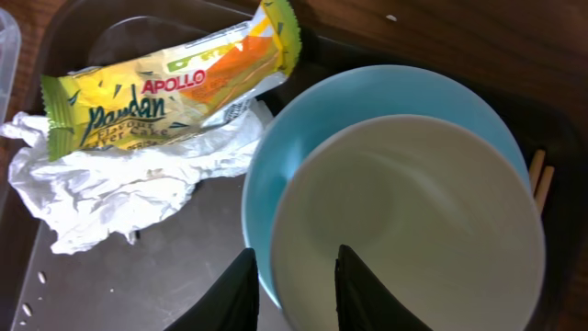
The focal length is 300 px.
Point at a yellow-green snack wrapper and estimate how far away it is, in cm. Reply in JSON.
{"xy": [138, 104], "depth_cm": 15.0}
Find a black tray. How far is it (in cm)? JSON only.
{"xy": [121, 286], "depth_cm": 17.0}
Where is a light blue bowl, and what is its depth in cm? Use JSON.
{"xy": [370, 92], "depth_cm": 12.5}
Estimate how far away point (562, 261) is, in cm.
17.2
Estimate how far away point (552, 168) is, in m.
0.167
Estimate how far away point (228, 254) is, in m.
0.170
